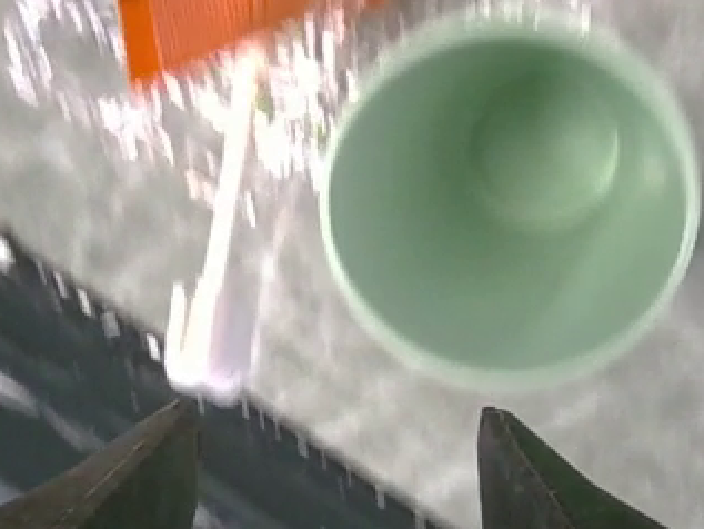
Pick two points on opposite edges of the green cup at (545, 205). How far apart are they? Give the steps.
Physical size ≈ 8.6 cm
Opposite edges: (323, 205), (698, 205)
Apparent size = 698 - 323 = 375 px
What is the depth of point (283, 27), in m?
0.238
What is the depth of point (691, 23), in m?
0.298
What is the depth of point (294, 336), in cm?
37.6
